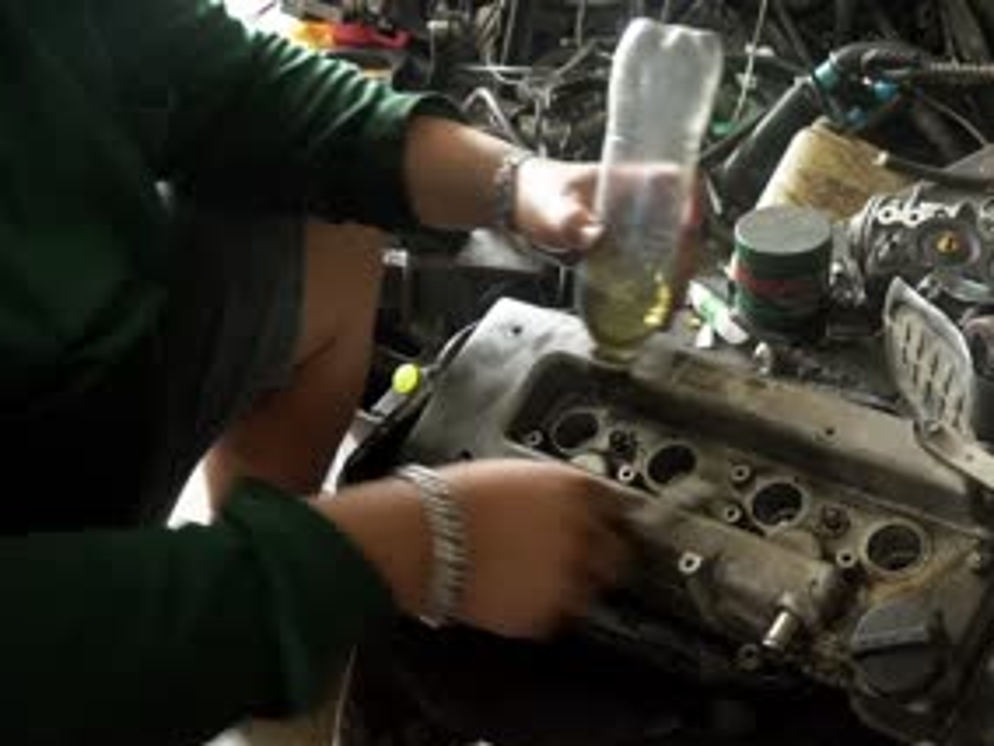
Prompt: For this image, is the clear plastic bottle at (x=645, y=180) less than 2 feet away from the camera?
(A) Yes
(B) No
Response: (B)

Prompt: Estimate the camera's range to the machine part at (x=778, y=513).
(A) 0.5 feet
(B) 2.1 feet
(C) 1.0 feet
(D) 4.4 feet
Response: (D)

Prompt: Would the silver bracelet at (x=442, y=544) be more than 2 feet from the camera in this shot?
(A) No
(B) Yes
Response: (B)

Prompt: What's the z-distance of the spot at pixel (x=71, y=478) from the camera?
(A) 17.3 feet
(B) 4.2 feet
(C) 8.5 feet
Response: (B)

